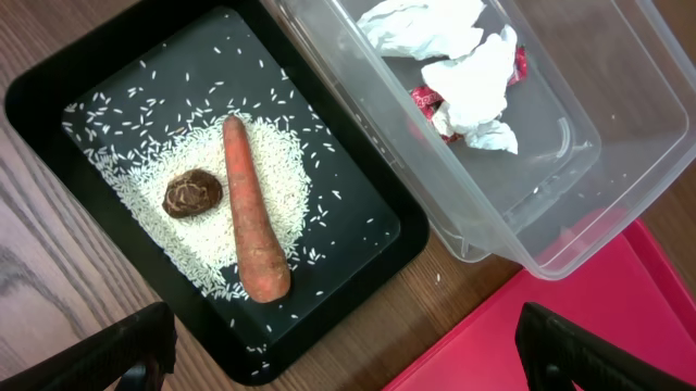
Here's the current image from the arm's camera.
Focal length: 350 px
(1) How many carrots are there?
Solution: There is one carrot.
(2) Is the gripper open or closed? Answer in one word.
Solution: Open
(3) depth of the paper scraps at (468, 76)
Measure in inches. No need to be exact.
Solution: Along the camera's viewing axis, the paper scraps at (468, 76) is 11 inches out.
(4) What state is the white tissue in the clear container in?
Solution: Crumpled up
